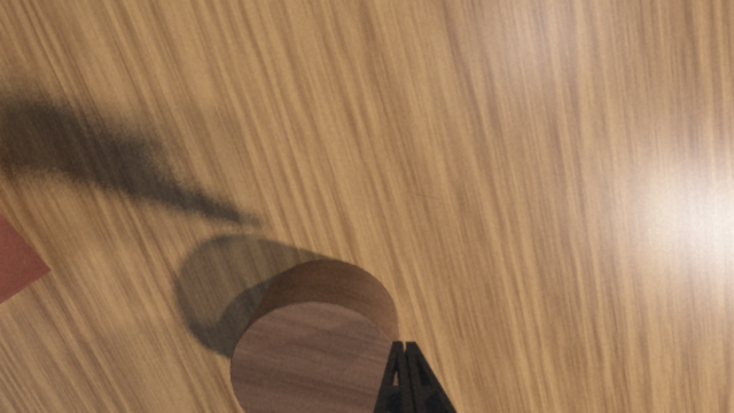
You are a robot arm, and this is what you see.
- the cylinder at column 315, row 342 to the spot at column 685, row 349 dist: 14.4 centimetres
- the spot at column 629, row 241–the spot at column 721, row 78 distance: 5.9 centimetres
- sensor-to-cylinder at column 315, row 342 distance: 11.9 centimetres
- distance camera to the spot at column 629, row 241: 14.1 centimetres
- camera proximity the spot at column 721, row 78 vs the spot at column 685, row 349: The spot at column 721, row 78
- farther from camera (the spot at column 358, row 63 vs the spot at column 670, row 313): The spot at column 670, row 313
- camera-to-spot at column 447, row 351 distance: 15.6 centimetres
